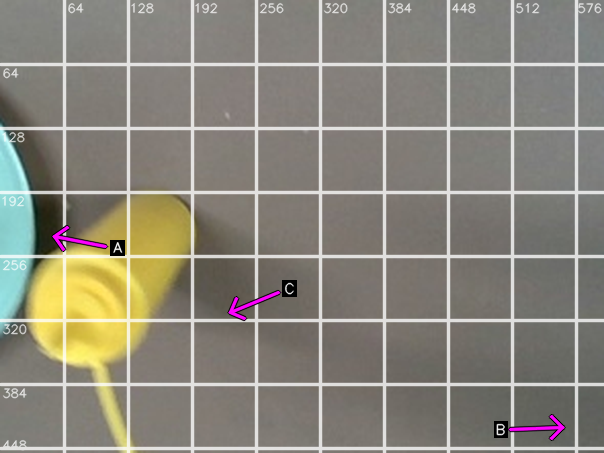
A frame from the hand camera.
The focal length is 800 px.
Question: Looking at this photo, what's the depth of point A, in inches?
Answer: Roughly 17.6 inches.

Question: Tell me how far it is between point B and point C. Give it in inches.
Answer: ~7.8 inches

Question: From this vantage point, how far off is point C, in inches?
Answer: I'd say 17.9 inches.

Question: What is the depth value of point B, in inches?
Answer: Point B sits about 18.3 inches away.

